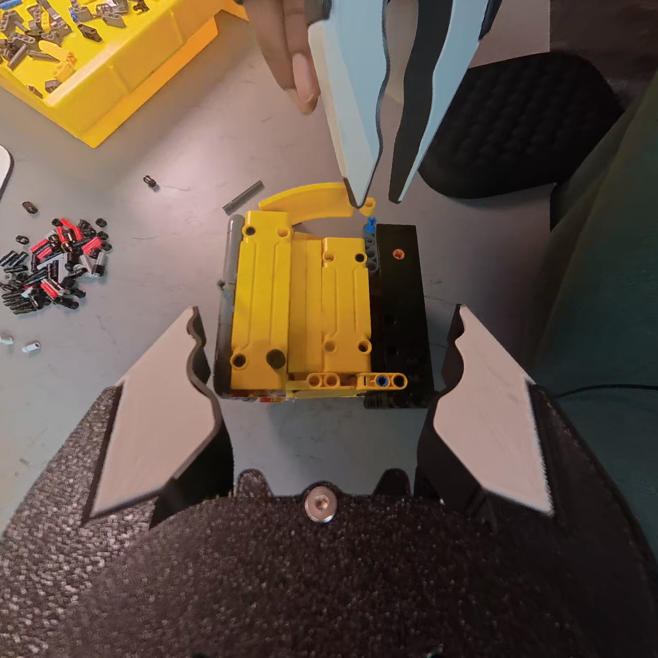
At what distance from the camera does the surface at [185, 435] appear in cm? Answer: It's roughly 6.9 centimetres from the lens.
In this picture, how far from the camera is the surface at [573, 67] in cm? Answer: Depth: 24.9 centimetres.
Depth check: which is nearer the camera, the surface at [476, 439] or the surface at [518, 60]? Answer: That would be the surface at [476, 439].
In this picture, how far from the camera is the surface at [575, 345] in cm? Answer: Depth: 15.9 centimetres.
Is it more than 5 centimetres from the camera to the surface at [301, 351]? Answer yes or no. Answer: yes
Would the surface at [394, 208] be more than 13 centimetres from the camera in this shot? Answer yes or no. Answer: yes
